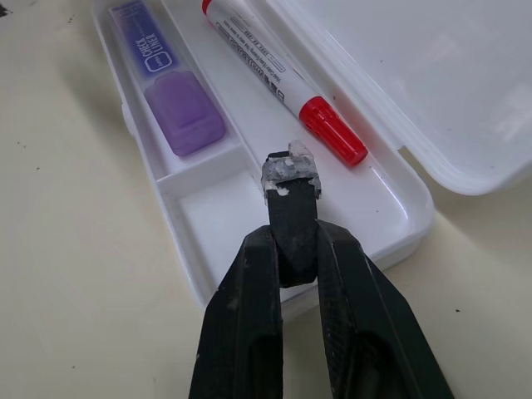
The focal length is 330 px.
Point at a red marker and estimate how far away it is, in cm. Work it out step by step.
Position in the image: (274, 71)
Endpoints: (271, 91), (293, 69)
Size in the image = √((293 − 271)² + (91 − 69)²) = 31 px
Physical size ≈ 1.4 cm
Depth = focal length × physical size ÷ size in the image = 330 × 1.4 ÷ 31 = 14.9 cm
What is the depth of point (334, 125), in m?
0.13
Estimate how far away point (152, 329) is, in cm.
12.3
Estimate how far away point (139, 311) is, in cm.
12.7
